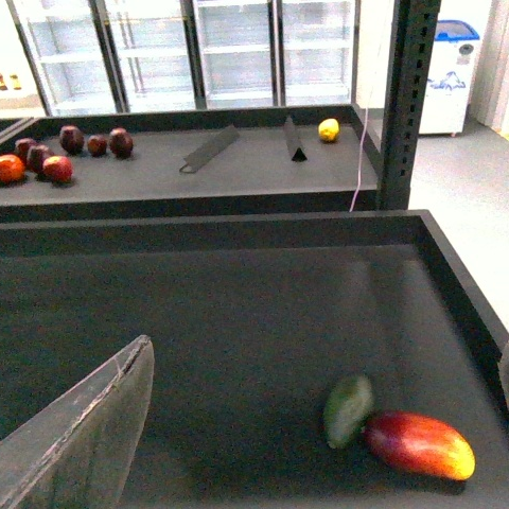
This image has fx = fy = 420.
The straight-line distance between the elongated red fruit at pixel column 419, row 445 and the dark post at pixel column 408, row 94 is 59.1 centimetres.
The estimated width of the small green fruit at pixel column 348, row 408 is 5.1 centimetres.
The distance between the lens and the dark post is 76.2 centimetres.
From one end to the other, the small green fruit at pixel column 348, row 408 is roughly 9.5 centimetres.
